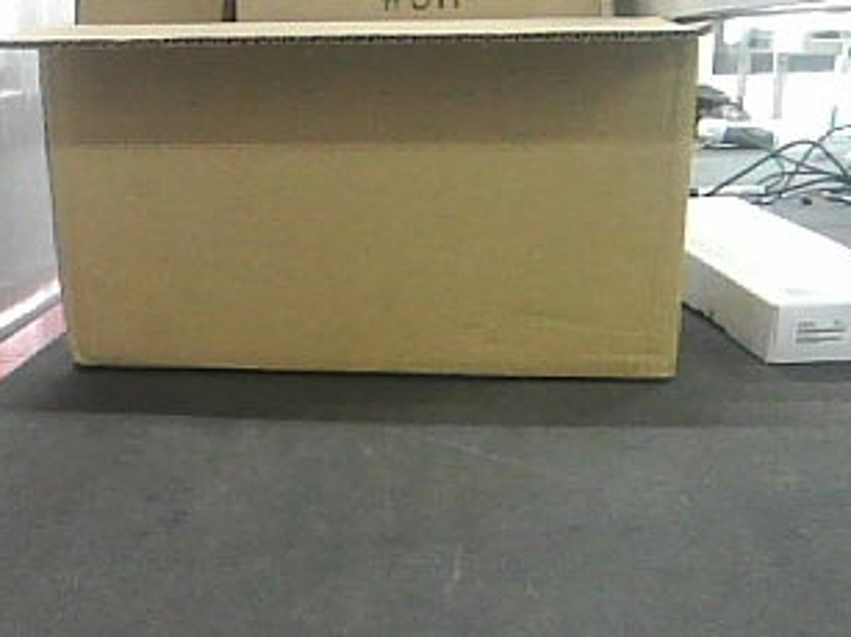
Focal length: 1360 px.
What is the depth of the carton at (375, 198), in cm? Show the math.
True size ~ 44.2 cm
Edge pixels: (54, 198), (686, 198)
Apparent size = 686 - 54 = 632 px
Depth = focal length * true size / apparent size = 1360 * 44.2 / 632 = 95.1 cm
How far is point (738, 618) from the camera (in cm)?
59.8
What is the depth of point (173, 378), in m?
1.012
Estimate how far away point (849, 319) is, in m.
1.010
